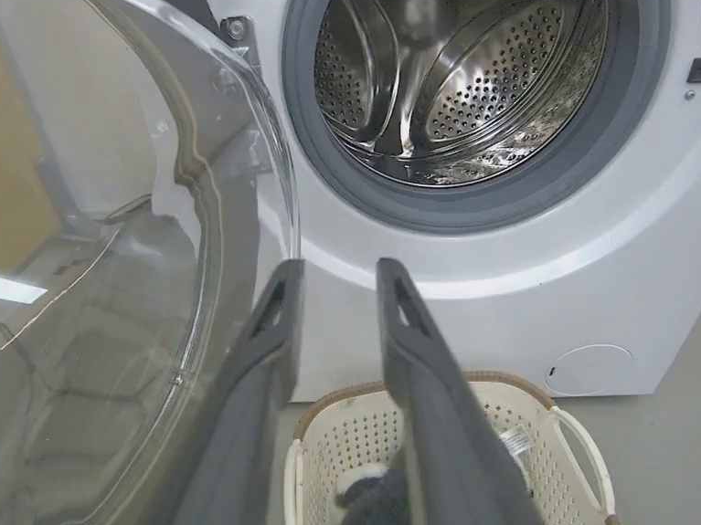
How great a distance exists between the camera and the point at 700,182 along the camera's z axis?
0.43m

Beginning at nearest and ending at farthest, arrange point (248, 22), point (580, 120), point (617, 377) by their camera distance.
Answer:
point (248, 22)
point (580, 120)
point (617, 377)

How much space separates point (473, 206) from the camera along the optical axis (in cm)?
48.4

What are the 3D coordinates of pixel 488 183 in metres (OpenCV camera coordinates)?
(0.152, -0.087, 0.489)

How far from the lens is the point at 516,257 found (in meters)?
0.51

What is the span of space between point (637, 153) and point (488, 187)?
14.6cm

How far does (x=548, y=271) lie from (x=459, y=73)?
15.84 inches

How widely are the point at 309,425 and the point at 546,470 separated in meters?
0.27

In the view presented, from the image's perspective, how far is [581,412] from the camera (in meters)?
0.66

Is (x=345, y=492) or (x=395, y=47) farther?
(x=395, y=47)

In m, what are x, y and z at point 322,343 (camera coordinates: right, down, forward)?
(-0.037, 0.106, 0.588)

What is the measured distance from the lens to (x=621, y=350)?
0.58 metres

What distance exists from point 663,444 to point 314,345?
0.50 meters

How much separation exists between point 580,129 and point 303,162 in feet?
0.91

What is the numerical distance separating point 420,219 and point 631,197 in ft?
0.73

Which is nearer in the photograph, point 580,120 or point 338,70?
point 580,120

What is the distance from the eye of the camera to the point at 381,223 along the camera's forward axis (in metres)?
0.49

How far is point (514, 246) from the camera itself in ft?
1.65

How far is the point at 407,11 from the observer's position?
0.70m

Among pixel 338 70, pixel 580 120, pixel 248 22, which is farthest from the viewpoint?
pixel 338 70

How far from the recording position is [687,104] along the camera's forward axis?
1.306ft

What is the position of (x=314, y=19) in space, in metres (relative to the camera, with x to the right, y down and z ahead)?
(-0.030, -0.206, 0.367)

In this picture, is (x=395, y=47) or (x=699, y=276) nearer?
(x=699, y=276)
